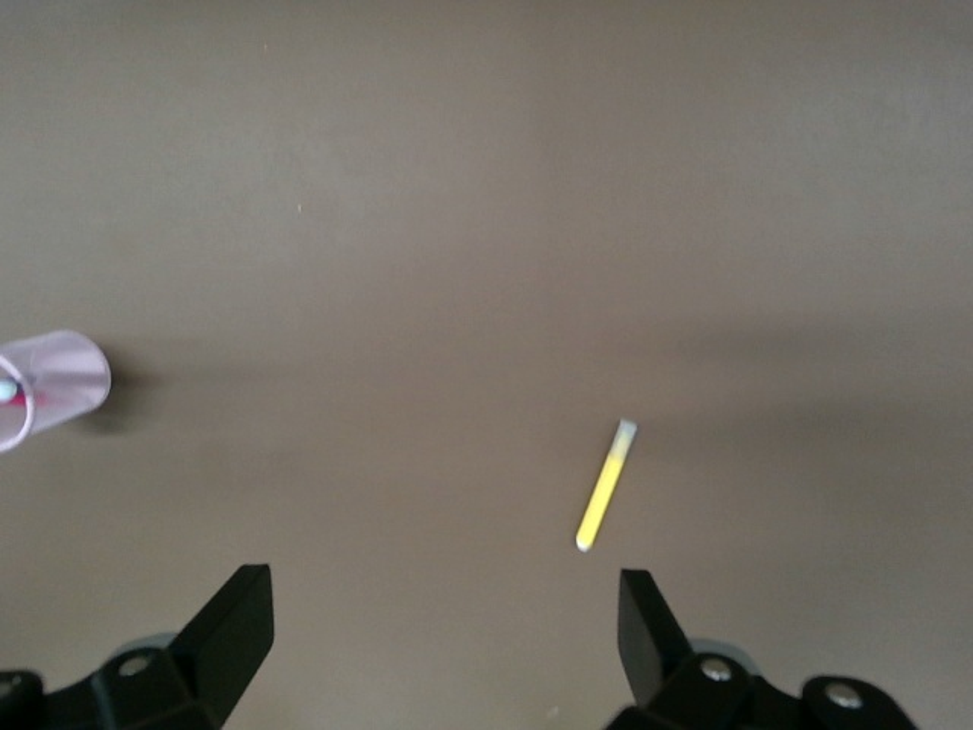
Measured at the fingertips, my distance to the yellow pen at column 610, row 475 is 41.0 cm.
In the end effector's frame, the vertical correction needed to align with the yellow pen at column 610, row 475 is 8.6 cm down.
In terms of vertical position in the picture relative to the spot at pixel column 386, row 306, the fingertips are further down.
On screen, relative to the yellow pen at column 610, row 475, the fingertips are lower.
